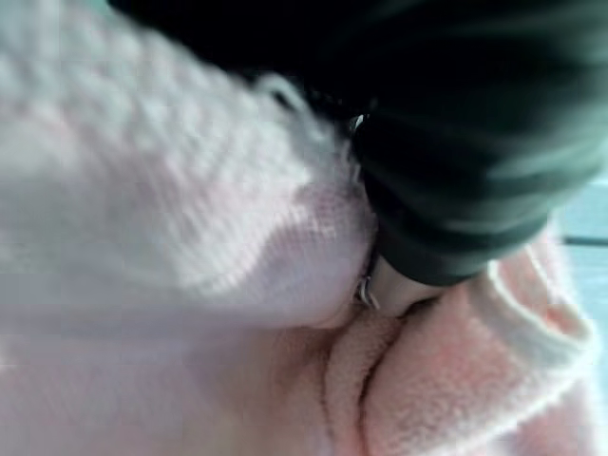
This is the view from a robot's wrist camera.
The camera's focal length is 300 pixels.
[request] the depth at pixel (x=237, y=98) (cm)?
[reply] 8.2
[request] Looking at this photo, what's the depth of pixel (x=66, y=294) (cm)?
[reply] 11.1
[request] From the camera's point of view, which is nearer: pixel (x=89, y=44) or pixel (x=67, y=378)?
[reply] pixel (x=89, y=44)
[request] Let me know the depth of pixel (x=41, y=108). (Unit: cm)
[reply] 7.0
[request] For this image, determine the depth of pixel (x=71, y=350). (Unit: cm)
[reply] 12.7
